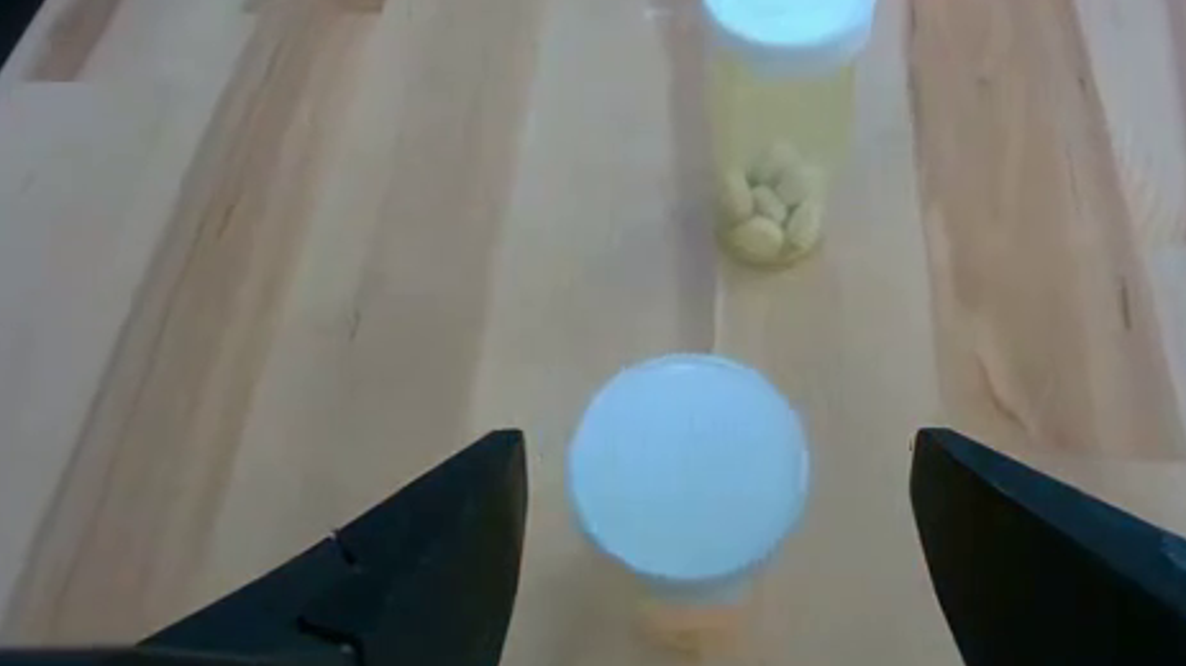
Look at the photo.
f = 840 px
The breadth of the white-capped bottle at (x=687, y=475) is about 2.7 centimeters.
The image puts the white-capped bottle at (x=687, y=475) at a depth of 9.1 centimeters.
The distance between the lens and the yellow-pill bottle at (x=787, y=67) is 12.9 centimeters.
